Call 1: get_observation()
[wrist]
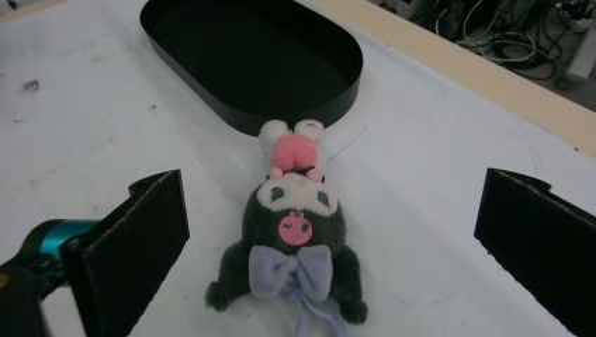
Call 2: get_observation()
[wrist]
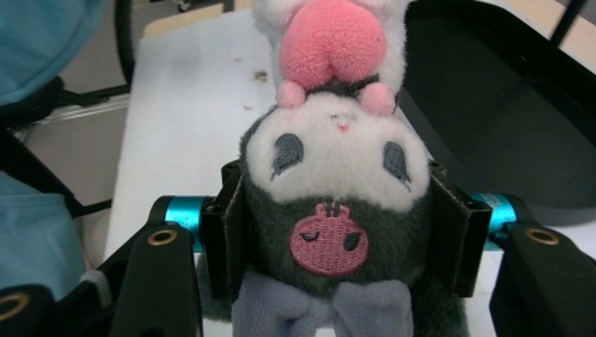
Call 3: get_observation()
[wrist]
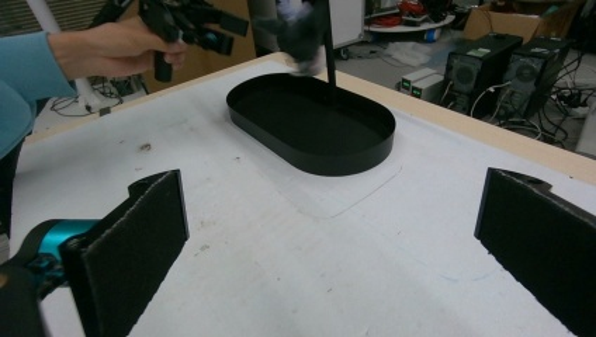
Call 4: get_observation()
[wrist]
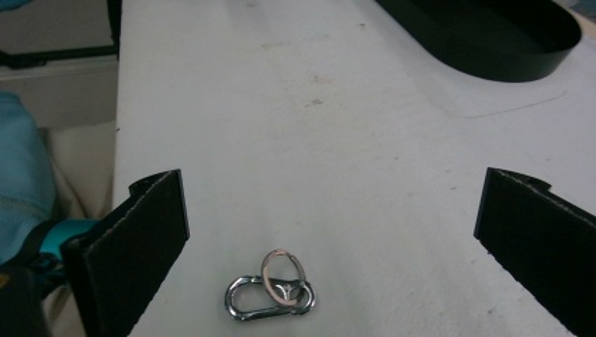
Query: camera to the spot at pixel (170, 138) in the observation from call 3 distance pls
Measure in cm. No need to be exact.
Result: 47 centimeters
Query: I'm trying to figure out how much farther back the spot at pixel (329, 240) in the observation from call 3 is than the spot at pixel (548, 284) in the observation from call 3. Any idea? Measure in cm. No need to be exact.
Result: 22 centimeters
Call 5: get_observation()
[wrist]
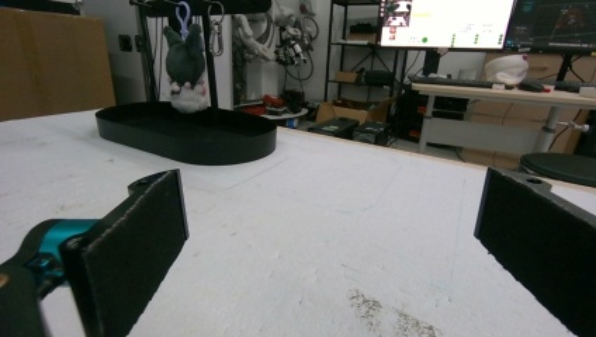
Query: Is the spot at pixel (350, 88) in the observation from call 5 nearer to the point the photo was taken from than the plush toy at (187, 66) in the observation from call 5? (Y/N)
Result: N
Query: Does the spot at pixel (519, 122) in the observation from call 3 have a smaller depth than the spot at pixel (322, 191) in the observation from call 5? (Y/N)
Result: N
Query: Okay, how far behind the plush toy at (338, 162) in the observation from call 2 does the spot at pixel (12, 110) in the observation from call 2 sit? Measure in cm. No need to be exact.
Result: 32 centimeters
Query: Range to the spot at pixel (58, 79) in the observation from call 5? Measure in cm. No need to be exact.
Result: 163 centimeters
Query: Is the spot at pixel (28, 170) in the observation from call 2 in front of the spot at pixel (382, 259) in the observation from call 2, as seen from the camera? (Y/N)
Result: N
